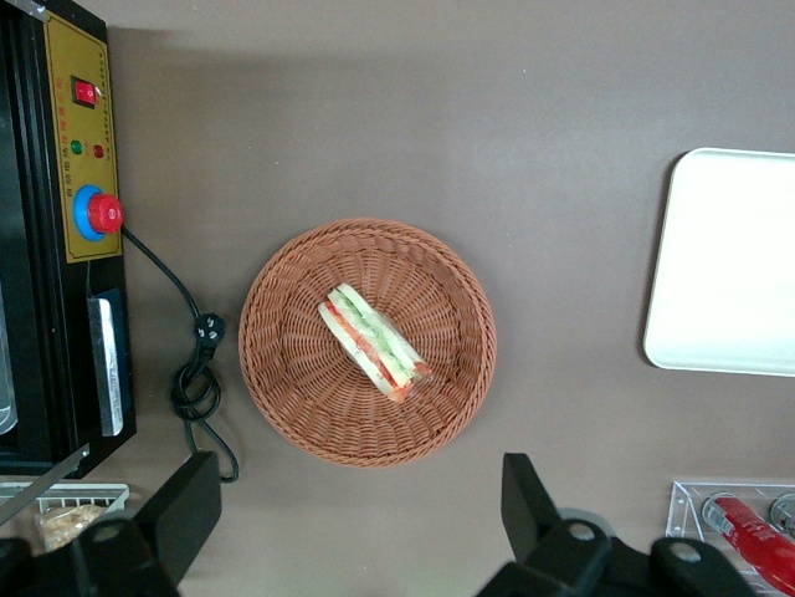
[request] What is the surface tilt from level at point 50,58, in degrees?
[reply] 87°.
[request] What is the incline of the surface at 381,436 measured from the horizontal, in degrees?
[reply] 53°.
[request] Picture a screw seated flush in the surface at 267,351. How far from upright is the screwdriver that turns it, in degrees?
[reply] 60°.
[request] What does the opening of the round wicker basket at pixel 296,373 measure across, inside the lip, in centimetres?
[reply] 27.4 centimeters.
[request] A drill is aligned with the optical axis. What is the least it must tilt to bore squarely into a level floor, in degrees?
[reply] 11°.
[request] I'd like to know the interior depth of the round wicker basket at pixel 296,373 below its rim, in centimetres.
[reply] 4.5 centimeters.
